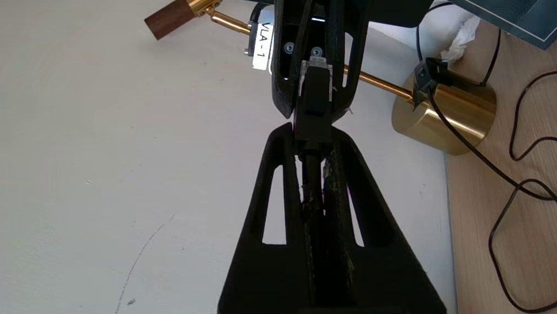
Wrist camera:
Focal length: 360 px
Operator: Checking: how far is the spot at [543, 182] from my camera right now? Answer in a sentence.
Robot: Looking through the camera, the spot at [543, 182] is about 17.2 in away.
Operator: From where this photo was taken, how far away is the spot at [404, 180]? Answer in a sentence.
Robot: The image puts the spot at [404, 180] at a depth of 22.9 in.
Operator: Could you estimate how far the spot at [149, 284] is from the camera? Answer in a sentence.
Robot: The camera is separated from the spot at [149, 284] by 15.1 in.
